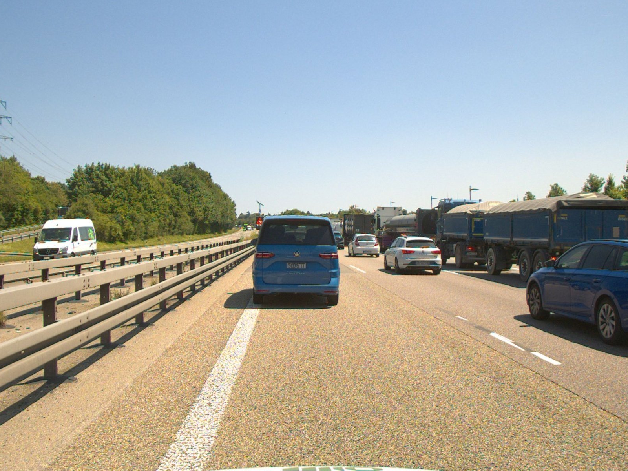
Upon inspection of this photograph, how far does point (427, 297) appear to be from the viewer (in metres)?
15.6

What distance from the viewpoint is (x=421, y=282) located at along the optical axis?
66.4 ft

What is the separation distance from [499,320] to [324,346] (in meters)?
4.35

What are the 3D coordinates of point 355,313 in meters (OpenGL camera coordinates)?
(0.80, -1.45, -12.43)

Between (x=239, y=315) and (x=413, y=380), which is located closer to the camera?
(x=413, y=380)

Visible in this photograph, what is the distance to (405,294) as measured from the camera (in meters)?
16.2

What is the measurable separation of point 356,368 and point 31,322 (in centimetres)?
657

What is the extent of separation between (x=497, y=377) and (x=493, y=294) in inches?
396

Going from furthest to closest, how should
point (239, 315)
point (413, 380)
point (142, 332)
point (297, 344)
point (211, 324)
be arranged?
point (239, 315)
point (211, 324)
point (142, 332)
point (297, 344)
point (413, 380)

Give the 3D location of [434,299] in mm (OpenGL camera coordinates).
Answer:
(2869, -1444, -15155)

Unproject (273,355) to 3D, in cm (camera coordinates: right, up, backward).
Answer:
(-52, -146, -813)

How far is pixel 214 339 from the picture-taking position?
9.14 m

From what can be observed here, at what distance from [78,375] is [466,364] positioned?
4.40 meters

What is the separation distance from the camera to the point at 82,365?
7.35m

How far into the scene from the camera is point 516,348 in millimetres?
8748

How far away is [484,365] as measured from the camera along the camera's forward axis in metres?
7.57

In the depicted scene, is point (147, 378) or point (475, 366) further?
point (475, 366)

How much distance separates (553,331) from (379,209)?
162 ft

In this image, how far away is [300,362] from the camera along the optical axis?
7.58m

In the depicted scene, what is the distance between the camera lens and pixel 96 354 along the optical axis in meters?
7.90

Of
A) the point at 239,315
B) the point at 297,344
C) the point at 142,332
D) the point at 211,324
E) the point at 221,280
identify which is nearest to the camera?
the point at 297,344

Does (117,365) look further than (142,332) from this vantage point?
No

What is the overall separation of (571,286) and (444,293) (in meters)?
6.34
